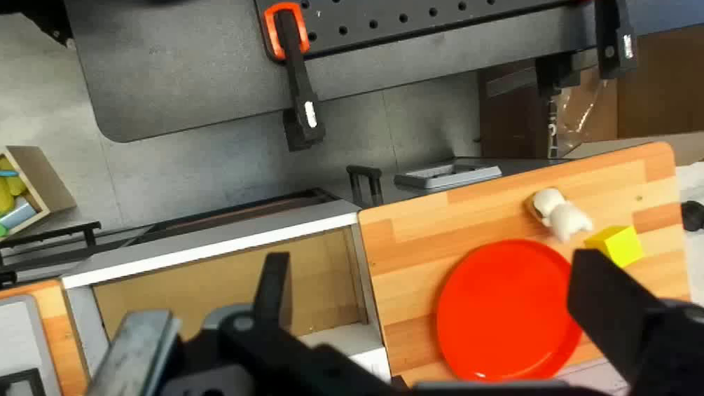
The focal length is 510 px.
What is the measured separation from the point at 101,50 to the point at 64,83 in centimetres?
68.7

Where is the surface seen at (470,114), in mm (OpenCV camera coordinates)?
(291, -205, 1277)

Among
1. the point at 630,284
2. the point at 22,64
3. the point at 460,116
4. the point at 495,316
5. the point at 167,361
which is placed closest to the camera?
the point at 167,361

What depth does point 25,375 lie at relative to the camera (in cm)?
52.5

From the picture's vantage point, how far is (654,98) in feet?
3.402

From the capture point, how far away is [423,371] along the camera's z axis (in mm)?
604

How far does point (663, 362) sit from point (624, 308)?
0.041 meters

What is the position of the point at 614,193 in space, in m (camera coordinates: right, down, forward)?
(0.322, -0.006, 0.636)

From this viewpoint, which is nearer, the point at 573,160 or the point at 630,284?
the point at 630,284

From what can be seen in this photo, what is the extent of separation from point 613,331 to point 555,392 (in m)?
0.053

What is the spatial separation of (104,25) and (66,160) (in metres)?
0.699

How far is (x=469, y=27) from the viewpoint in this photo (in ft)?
1.765

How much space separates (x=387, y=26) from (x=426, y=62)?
5.7 cm

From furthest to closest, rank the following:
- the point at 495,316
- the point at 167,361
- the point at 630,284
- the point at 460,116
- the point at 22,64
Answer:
the point at 460,116, the point at 22,64, the point at 495,316, the point at 630,284, the point at 167,361

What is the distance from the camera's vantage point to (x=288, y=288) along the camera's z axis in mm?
145

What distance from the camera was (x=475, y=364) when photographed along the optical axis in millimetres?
607

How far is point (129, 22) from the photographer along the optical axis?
49.4 centimetres

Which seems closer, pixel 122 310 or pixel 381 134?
pixel 122 310

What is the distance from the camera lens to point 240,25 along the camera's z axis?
50.9 centimetres

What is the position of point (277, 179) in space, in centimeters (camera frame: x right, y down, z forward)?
(-17.3, -4.2, 118.6)

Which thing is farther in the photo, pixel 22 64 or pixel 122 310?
pixel 22 64

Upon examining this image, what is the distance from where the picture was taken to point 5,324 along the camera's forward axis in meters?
0.526

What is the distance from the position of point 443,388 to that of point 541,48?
0.528 meters
